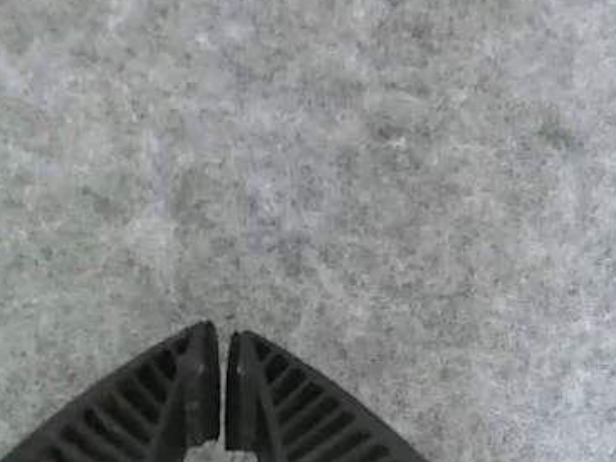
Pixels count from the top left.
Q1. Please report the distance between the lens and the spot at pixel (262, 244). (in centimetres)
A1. 13.6 cm

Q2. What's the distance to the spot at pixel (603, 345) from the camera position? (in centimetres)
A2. 15.8 cm

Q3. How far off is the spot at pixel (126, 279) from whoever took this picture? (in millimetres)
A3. 129 mm

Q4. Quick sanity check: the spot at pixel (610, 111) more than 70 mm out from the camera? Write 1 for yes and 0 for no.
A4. 1

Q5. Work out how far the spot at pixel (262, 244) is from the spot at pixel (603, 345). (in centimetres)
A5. 7.5 cm

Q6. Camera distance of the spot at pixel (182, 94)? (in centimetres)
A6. 13.2 cm

